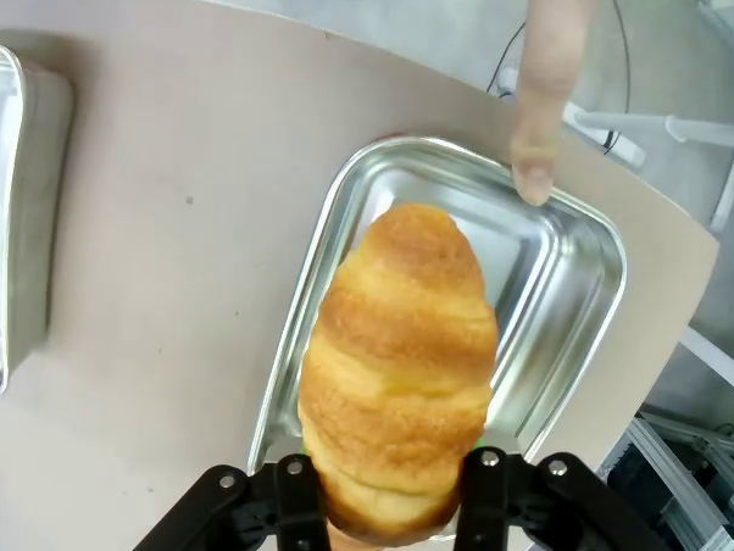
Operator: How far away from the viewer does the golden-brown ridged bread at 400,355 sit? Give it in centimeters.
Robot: 9.4 cm
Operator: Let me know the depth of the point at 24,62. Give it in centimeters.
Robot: 13.9 cm
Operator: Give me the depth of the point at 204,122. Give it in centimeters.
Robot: 18.9 cm
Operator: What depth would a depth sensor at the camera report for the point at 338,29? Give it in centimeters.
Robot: 88.4 cm
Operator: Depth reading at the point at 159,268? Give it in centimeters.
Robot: 21.0 cm
